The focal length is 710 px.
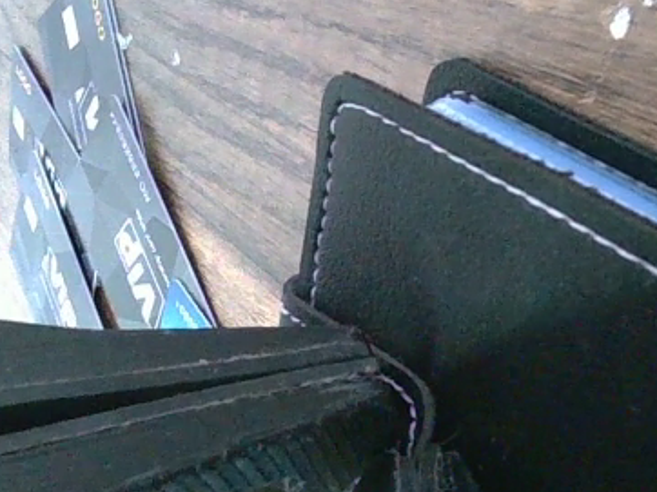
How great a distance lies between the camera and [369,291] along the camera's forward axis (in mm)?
99

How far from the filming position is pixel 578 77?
0.284 ft

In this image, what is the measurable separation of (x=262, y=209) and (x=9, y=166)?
0.177 meters

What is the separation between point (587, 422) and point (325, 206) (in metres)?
0.046

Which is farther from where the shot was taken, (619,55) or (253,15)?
(253,15)

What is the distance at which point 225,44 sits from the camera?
15.1 cm

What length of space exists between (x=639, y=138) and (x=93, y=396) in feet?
0.225

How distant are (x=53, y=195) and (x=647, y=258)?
220mm

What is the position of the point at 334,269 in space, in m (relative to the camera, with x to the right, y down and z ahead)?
(0.001, 0.003, 0.104)

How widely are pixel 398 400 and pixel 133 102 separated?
0.426ft

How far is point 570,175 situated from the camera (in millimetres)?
77

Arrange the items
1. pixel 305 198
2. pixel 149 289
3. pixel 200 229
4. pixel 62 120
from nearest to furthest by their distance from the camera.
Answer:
pixel 305 198 → pixel 200 229 → pixel 149 289 → pixel 62 120

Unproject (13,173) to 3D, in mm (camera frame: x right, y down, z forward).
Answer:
(-120, -28, 285)

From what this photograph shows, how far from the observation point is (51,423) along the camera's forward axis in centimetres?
7.5

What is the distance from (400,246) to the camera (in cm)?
9.2

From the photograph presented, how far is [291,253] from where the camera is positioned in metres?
0.145

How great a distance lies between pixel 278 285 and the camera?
15.1 cm

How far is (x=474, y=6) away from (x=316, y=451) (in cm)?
6.3

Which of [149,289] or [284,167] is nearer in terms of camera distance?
[284,167]

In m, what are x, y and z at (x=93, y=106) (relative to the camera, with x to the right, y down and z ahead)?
(-0.067, -0.040, 0.210)

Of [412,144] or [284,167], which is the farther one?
[284,167]

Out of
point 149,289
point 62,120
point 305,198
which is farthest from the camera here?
point 62,120

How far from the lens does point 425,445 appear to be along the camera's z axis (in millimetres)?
91
